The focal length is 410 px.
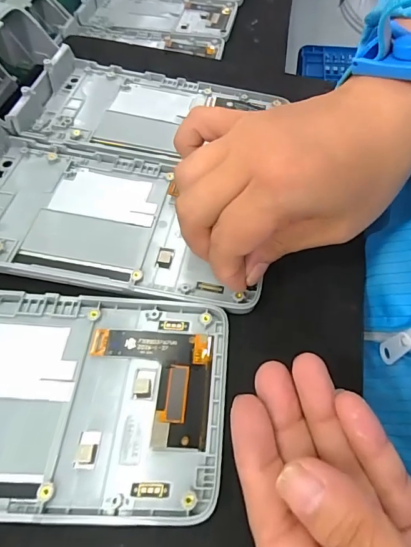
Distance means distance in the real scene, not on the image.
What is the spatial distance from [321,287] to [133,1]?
1.408 feet

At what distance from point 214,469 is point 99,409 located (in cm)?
5.1

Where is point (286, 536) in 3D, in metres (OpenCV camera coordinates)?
(0.026, 0.077, 0.142)

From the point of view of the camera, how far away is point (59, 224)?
0.730ft

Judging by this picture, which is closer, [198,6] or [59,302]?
[59,302]

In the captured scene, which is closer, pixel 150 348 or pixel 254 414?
pixel 254 414

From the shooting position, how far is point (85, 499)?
0.567 feet

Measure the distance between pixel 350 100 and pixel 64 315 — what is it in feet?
0.519

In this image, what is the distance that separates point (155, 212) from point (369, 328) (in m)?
0.132

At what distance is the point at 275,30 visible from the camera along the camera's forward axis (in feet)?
1.303

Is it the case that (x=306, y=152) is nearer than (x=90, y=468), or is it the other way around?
(x=306, y=152)

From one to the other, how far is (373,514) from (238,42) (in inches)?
16.31

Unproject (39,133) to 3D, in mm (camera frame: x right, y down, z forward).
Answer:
(-99, -86, 246)

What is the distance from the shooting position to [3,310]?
203 millimetres

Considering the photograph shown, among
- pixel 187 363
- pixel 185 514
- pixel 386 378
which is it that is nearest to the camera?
pixel 185 514

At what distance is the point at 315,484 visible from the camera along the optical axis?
5.41 inches

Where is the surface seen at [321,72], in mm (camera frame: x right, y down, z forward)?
(276, -478, 868)

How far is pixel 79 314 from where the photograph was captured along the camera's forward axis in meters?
0.201

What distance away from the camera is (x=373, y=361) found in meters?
0.230

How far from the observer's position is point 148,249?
218mm

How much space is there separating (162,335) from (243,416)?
2.22 inches

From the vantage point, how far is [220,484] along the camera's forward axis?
174mm

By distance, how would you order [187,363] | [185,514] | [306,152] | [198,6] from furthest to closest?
[198,6], [187,363], [185,514], [306,152]
